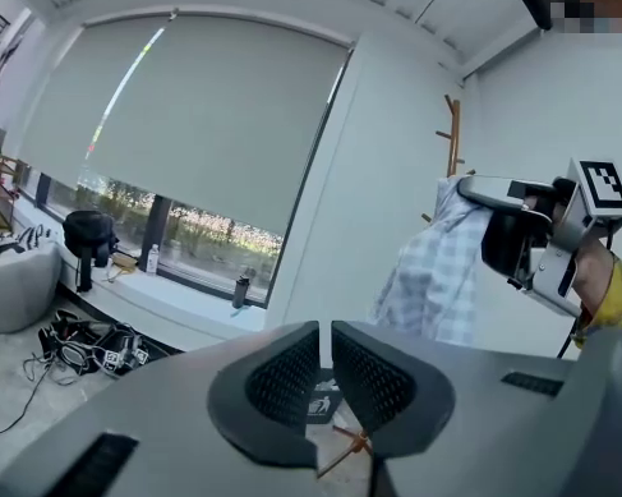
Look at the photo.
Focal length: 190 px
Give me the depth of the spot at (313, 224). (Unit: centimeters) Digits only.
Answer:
100.5
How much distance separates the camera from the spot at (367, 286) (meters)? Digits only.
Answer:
1.052
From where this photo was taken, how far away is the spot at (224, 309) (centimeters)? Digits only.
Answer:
113.4
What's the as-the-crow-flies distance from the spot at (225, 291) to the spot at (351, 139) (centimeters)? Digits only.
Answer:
125.9
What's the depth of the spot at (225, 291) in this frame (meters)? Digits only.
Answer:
1.268
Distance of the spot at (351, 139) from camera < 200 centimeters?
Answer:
Yep.
